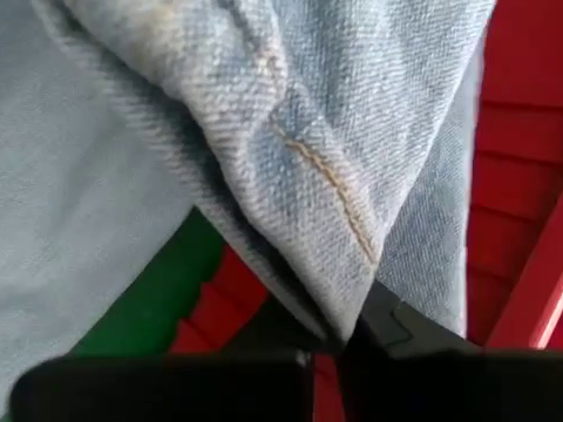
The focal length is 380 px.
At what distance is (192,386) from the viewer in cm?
3.5

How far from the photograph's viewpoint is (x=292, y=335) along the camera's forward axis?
62 millimetres

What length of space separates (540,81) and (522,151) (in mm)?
45

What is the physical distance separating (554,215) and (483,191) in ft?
0.110

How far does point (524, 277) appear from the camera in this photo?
0.152 meters

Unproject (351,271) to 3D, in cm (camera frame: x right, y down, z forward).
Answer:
(1.4, 1.2, 7.6)

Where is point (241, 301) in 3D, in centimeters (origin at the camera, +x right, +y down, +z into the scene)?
(-2.9, 6.4, 27.0)

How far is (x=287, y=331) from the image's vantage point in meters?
0.064

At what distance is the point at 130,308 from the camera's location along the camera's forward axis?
0.257 metres

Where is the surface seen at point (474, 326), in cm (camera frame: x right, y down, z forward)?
(8.1, 4.8, 16.0)

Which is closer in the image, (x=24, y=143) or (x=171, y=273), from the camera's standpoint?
(x=24, y=143)

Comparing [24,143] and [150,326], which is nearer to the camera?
[24,143]

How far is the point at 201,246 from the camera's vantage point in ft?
0.921

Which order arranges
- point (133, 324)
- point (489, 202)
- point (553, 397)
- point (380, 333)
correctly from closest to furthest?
point (553, 397) < point (380, 333) < point (489, 202) < point (133, 324)

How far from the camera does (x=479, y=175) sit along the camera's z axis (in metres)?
0.190

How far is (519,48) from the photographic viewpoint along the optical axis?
0.708ft

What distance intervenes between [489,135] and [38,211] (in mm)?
238

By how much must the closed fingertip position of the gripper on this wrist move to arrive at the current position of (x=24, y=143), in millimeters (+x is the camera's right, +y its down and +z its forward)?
(-134, -52, 72)

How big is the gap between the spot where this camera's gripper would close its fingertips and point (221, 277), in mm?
194

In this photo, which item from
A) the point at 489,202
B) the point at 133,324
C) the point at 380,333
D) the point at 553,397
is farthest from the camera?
the point at 133,324

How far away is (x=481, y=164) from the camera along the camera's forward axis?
193 millimetres

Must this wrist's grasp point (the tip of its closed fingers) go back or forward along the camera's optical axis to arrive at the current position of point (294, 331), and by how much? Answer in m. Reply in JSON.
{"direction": "back", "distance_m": 0.045}

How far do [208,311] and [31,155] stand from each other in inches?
6.23

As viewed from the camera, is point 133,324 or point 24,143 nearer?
point 24,143

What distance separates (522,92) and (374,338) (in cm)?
19.7

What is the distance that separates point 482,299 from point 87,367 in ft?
0.547

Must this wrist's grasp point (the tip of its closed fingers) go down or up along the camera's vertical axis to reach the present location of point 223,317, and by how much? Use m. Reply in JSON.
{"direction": "down", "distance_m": 0.057}
